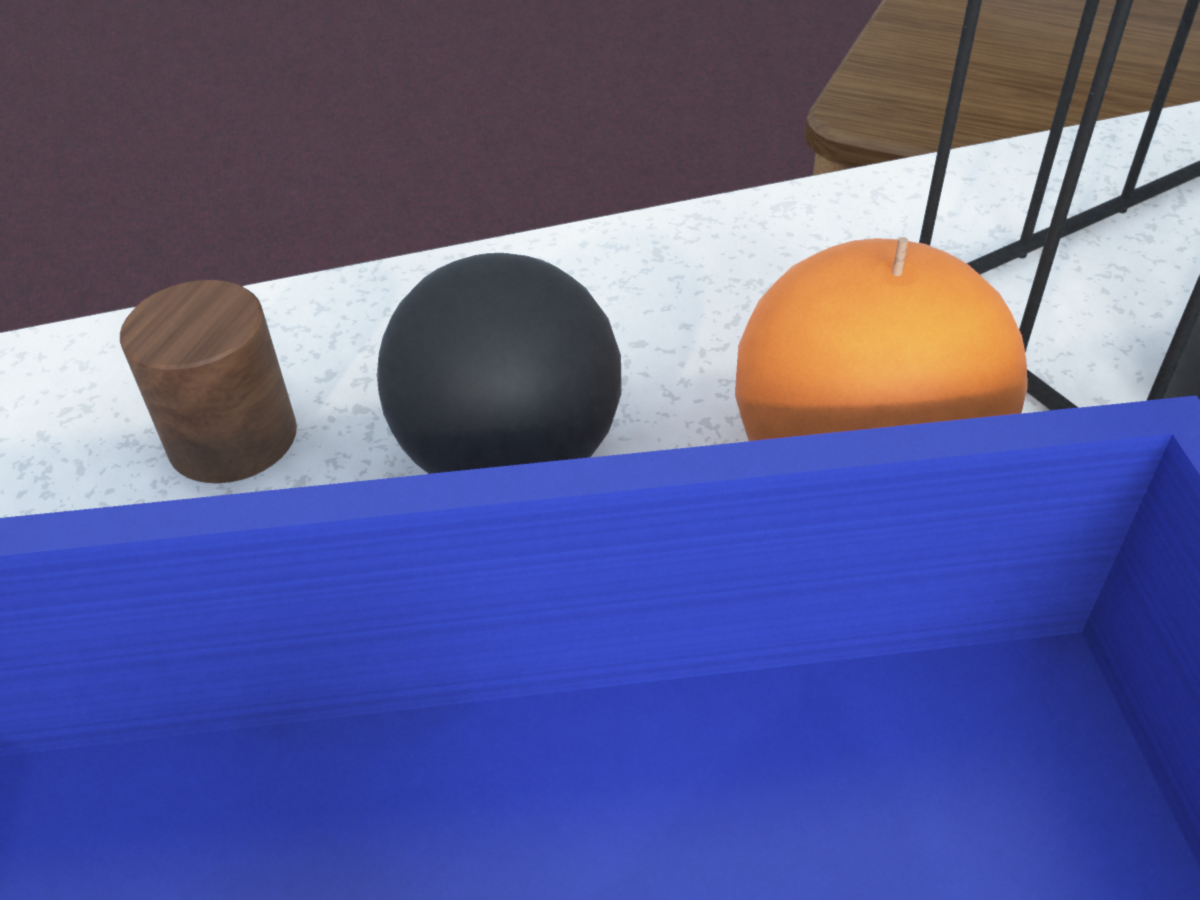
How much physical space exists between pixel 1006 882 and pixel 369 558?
0.156m

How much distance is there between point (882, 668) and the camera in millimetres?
292

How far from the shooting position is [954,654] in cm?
29.4

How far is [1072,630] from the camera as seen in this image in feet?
0.972

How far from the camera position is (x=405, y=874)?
257 millimetres

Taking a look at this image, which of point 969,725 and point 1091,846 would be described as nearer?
point 1091,846

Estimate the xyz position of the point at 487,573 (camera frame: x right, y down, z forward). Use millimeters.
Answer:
(-25, 27, 253)

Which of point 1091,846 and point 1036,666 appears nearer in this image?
point 1091,846

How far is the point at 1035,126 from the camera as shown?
970 millimetres

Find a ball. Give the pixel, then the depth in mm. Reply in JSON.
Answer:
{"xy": [498, 366], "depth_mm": 292}

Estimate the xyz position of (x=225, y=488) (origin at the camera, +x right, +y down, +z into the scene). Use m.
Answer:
(-0.113, 0.012, 0.346)

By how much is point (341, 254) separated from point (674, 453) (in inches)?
58.57

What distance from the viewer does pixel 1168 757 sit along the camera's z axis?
0.857 feet

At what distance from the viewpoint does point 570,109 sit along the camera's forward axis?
1.928 metres

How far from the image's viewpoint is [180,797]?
10.70 inches

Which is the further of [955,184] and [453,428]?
[955,184]

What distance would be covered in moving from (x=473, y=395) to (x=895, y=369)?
10.5 cm

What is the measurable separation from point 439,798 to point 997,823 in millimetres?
128
